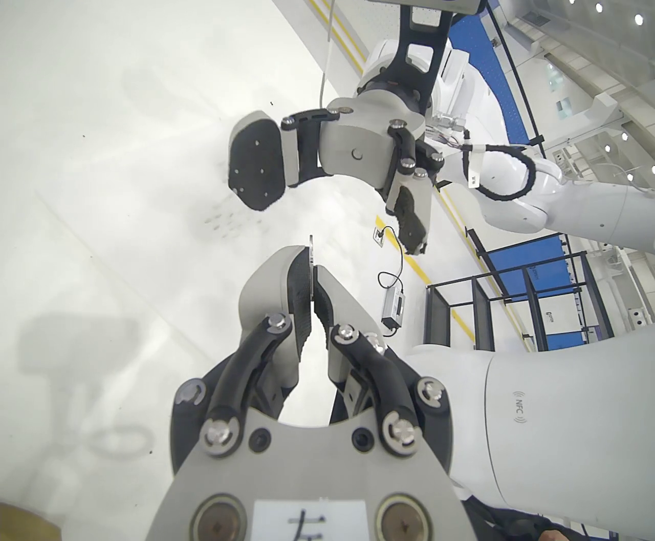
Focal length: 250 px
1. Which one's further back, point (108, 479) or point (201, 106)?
point (201, 106)
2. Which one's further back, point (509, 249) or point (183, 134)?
point (509, 249)
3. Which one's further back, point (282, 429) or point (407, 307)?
point (407, 307)
